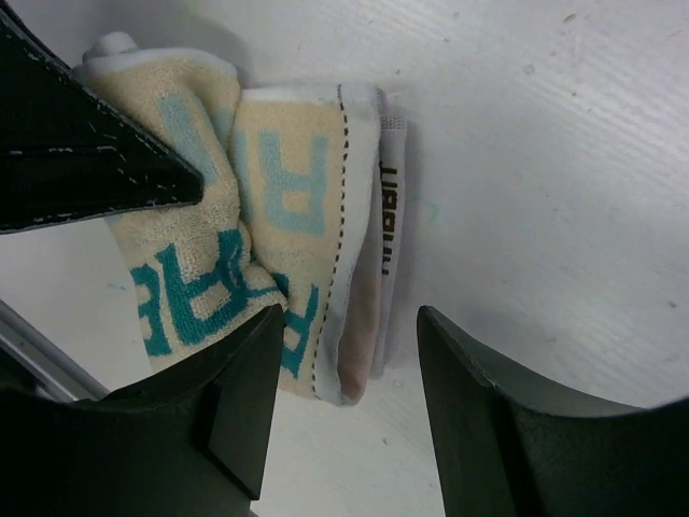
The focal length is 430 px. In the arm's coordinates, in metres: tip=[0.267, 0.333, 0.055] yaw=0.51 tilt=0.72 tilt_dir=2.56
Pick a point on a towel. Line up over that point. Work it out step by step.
Towel: at (283, 231)
Where the gripper would land: (374, 293)
Gap right in the picture ≈ -0.041 m
Gap up in the picture ≈ 0.023 m
Picture right, in the arm's axes = (cos(yaw), sin(yaw)) = (cos(0.51), sin(0.51)) = (0.873, 0.488)
Picture up, in the arm's axes = (-sin(yaw), cos(yaw)) = (-0.488, 0.873)
Move = gap right * picture right + gap up * picture up = -0.041 * (0.873, 0.488) + 0.023 * (-0.488, 0.873) = (-0.047, 0.000) m
New position = tip + move = (0.267, 0.333) + (-0.047, 0.000) = (0.220, 0.333) m
Distance to move = sqrt((-0.047)^2 + 0.000^2) = 0.047 m
Lined up before moving (within 0.02 m)? 0.047 >= 0.02, so no
